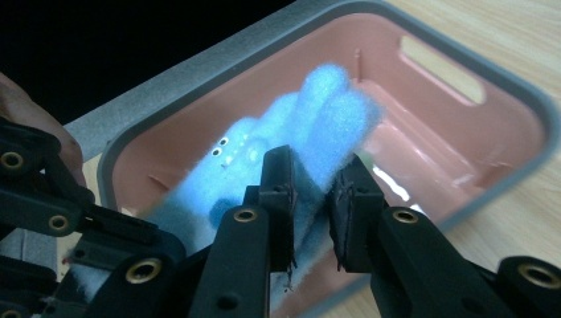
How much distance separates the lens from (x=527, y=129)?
0.566 feet

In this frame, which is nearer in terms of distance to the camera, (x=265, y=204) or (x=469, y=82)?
(x=265, y=204)

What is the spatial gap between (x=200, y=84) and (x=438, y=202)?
0.217 meters

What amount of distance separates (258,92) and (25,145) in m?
0.202

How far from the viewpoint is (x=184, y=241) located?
0.113 metres

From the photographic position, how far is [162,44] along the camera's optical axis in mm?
1140

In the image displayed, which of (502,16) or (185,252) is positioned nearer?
(185,252)

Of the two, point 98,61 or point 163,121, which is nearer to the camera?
point 163,121

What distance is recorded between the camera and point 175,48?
3.853 ft

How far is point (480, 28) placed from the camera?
1.015 feet

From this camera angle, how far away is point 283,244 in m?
0.077

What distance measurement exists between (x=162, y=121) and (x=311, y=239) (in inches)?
7.70

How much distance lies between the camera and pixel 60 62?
1.036 meters

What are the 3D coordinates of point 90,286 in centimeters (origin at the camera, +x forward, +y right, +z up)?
(9.8, -6.5, -4.4)

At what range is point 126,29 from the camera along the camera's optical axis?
3.426ft

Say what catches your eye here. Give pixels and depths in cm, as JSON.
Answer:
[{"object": "tray", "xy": [447, 131], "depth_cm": 24.1}]

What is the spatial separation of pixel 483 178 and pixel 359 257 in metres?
0.201

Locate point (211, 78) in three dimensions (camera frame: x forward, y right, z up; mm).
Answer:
(243, -58, 67)
